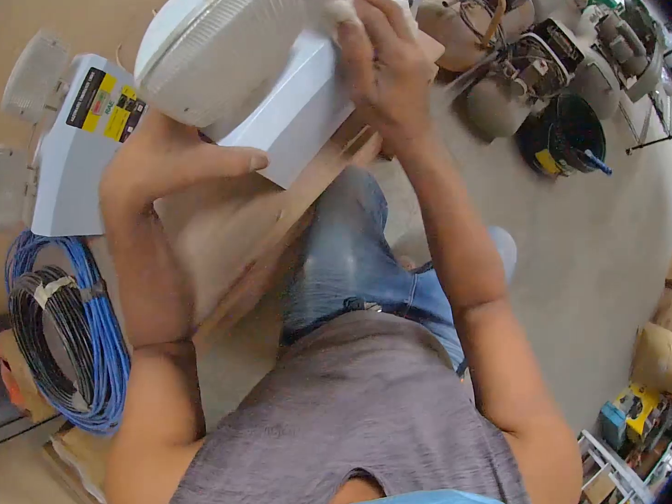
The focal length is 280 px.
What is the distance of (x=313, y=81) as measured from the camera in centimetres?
20.5

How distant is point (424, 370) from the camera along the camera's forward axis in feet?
0.999

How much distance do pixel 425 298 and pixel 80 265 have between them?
0.620m

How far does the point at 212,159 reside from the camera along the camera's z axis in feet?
0.614

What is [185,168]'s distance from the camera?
0.180 meters

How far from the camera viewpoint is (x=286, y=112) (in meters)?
0.209

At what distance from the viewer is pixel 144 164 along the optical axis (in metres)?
0.167

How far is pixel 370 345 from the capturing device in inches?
13.74

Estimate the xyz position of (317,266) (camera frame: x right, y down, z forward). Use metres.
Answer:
(-0.033, 0.026, 0.498)

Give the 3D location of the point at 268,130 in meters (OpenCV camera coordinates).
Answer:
(-0.053, -0.098, 0.208)

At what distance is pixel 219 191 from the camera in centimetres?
35.1

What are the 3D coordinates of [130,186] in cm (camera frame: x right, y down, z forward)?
(-15.5, -5.1, 16.8)

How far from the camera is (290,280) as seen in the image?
48.9 centimetres
